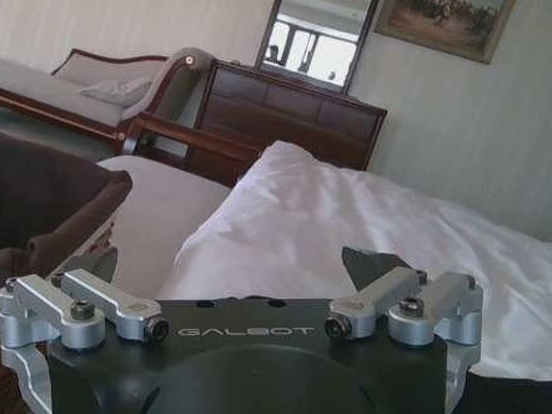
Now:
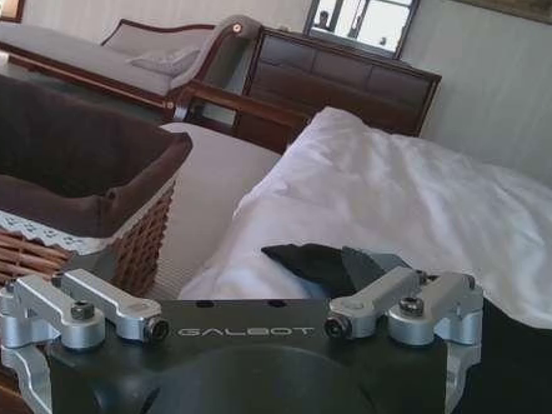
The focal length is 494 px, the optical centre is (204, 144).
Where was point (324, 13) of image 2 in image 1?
[275, 47]
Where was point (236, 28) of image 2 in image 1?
[189, 60]
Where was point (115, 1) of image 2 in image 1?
[67, 31]
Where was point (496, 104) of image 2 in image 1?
[438, 138]
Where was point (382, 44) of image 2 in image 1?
[331, 78]
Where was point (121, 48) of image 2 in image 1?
[72, 77]
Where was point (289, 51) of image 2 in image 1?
[240, 84]
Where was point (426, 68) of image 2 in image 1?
[373, 102]
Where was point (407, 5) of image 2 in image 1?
[354, 42]
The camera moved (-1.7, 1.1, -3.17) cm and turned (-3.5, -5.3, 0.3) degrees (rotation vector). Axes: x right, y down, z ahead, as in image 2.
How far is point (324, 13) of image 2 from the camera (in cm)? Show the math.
Match in image 1: (275, 47)
Lens distortion: small
Corrected for the turn = (275, 47) rotated by (3.5, 5.3, -0.3) degrees = (323, 13)
Parallax in x = 323 - 324 = -1 px, too small to triangulate
Depth by eye ≈ 346.4 cm
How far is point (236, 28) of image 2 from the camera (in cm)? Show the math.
Match in image 1: (189, 60)
Lens distortion: small
Corrected for the turn = (189, 60) rotated by (3.5, 5.3, -0.3) degrees = (234, 28)
Parallax in x = 234 - 236 = -2 px, too small to triangulate
Depth by eye ≈ 295.2 cm
